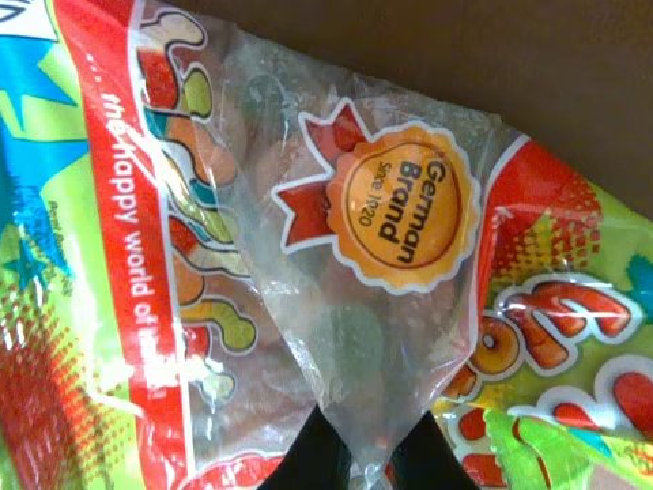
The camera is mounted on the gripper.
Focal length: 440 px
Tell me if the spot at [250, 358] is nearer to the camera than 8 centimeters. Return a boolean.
false
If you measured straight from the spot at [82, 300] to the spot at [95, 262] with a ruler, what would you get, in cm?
They're about 1.1 centimeters apart.
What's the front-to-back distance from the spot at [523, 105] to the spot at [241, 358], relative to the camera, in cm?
By about 2.7 centimeters.
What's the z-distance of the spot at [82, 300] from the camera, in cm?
Somewhere near 10.4 centimeters.
